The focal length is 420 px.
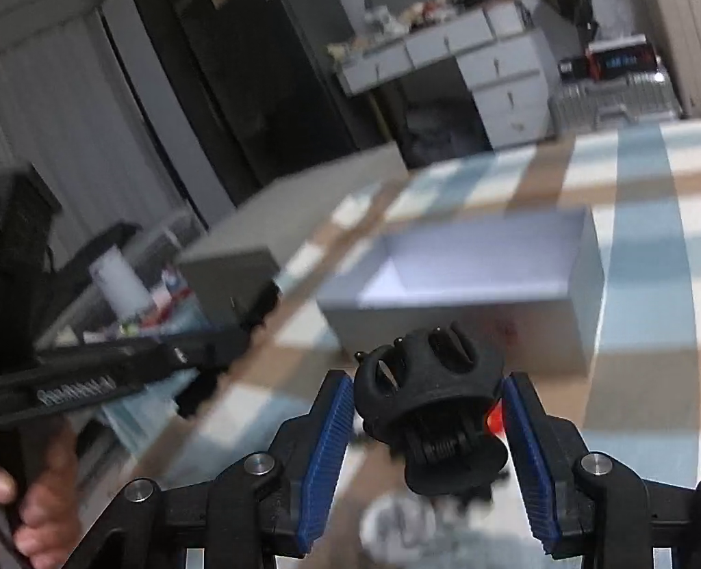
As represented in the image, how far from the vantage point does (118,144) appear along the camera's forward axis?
303.5 cm

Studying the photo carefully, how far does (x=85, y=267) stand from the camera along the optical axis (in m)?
1.96

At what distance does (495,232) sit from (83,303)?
170.0 centimetres

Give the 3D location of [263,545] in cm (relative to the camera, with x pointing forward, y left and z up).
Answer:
(6.5, 1.8, -4.7)

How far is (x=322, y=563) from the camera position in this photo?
0.20 m

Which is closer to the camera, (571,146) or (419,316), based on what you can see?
(419,316)

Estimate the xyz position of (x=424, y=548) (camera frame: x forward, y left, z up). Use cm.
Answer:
(17.8, -3.0, -13.2)

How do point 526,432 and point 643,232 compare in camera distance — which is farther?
point 643,232

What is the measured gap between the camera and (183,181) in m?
3.16

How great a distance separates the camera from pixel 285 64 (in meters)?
2.00

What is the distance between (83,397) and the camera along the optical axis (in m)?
0.14

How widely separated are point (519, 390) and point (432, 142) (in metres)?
2.07

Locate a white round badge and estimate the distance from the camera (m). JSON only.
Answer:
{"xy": [412, 530], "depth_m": 0.190}

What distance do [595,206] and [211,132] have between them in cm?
282.8

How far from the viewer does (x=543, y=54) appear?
1.47m

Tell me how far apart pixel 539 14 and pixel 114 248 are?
6.619ft

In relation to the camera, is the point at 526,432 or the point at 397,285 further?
the point at 397,285

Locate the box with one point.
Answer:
(474, 284)

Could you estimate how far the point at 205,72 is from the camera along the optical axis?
2.40 metres
